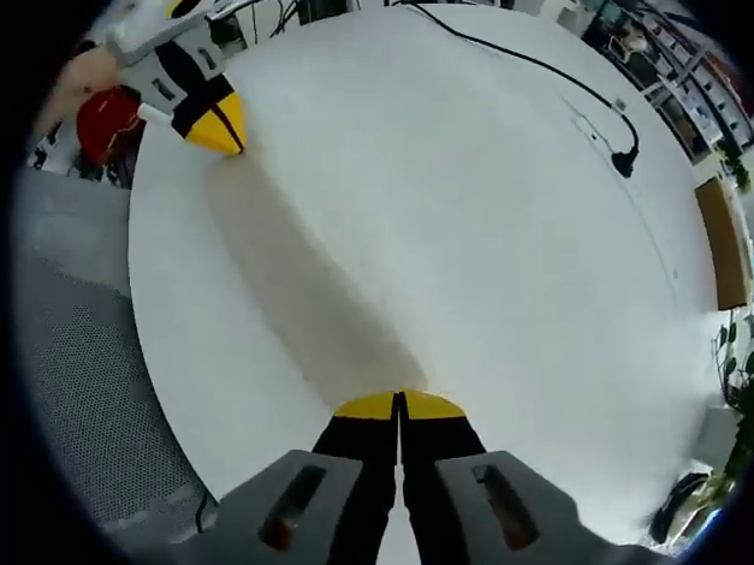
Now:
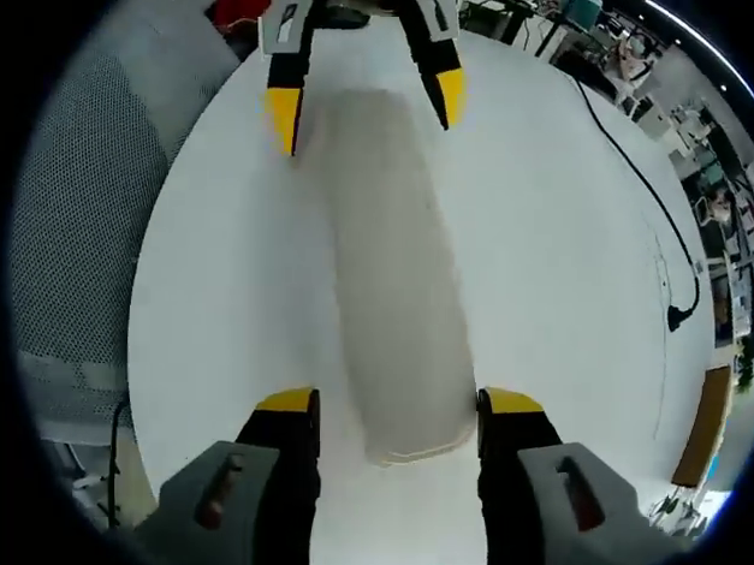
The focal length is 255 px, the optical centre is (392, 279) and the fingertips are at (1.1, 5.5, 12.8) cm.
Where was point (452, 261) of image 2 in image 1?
[340, 268]
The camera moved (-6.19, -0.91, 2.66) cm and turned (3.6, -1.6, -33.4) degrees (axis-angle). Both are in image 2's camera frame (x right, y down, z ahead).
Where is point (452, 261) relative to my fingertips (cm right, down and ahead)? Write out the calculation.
Same point in image 1: (340, 268)
Lens distortion: small
Corrected for the turn = (340, 268) rotated by (-3.6, 1.6, 33.4) degrees = (357, 259)
Parallax in x = 357 − 452 = -95 px
Pixels from centre = 357 − 392 = -35 px
Depth = (focal length × move right − pixels from centre × move ahead) / parallax = (255 × (-6.19) − (-35) × 2.66) / (-95) = (-1578.45 − (-93.1)) / (-95) = -1485.35 / (-95) = 15.6 cm
Right of the camera = (x − centre x) × depth / focal length = (452 − 392) × 15.6 / 255 = 3.7 cm
Down from the camera = (y − centre y) × depth / focal length = (261 − 279) × 15.6 / 255 = -1.1 cm
From the fingertips = (right, down, depth) − fingertips = (3.7, -1.1, 15.6) − (1.1, 5.5, 12.8) = (2.6, -6.6, 2.8) cm
Would closing now pinch that exact spot? no
